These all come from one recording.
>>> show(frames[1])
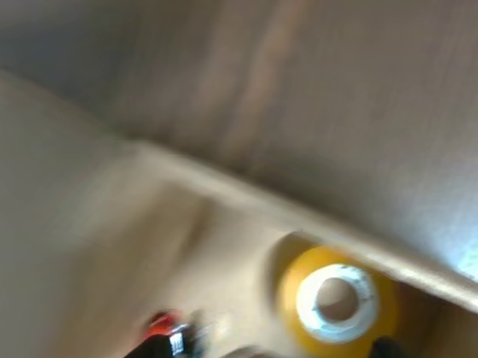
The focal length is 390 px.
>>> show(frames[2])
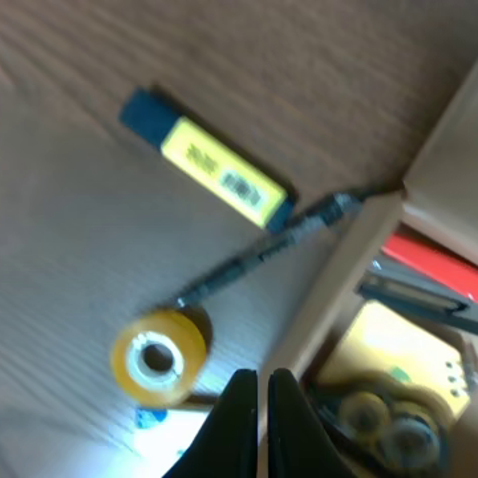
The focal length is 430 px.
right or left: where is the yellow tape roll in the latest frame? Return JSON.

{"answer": "left"}

